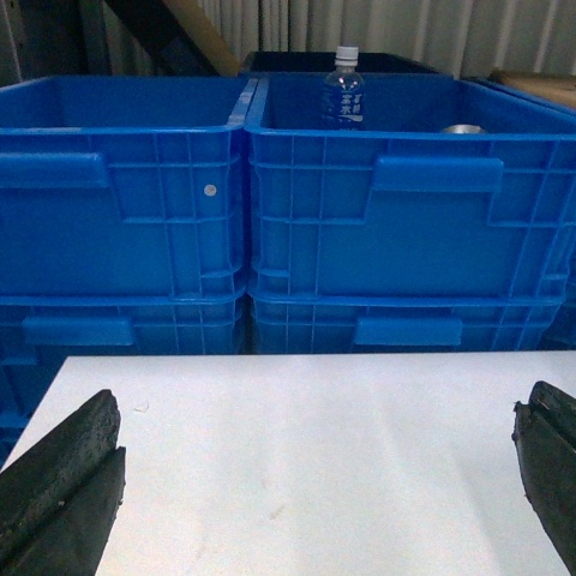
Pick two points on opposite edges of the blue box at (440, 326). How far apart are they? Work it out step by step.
Physical size ≈ 29.6 cm
Edge pixels: (253, 323), (544, 328)
Size in pixels = √((544 − 253)² + (328 − 323)²) = 291 px
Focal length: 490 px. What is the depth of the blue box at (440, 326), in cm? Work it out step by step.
Depth = focal length × physical size ÷ size in pixels = 490 × 29.6 ÷ 291 = 49.8 cm
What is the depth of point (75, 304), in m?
0.45
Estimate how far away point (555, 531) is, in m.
0.09
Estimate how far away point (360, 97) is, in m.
0.69
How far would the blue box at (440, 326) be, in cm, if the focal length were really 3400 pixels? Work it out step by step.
Depth = focal length × physical size ÷ size in pixels = 3400 × 29.6 ÷ 291 = 345.8 cm
